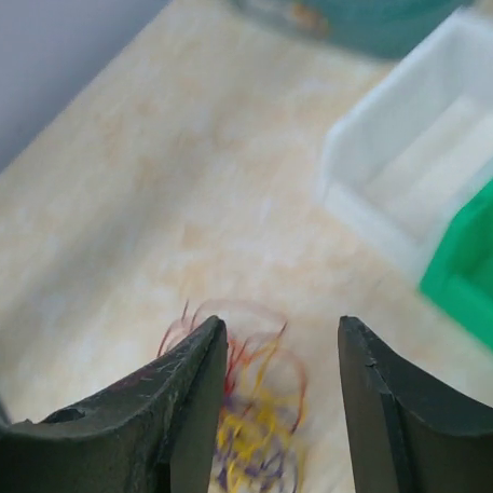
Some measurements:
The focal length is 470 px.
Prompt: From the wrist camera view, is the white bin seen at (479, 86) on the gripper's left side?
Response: No

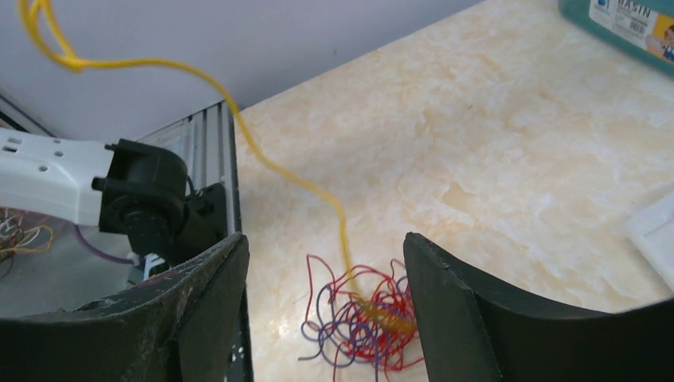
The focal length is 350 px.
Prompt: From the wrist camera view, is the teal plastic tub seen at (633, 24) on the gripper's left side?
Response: No

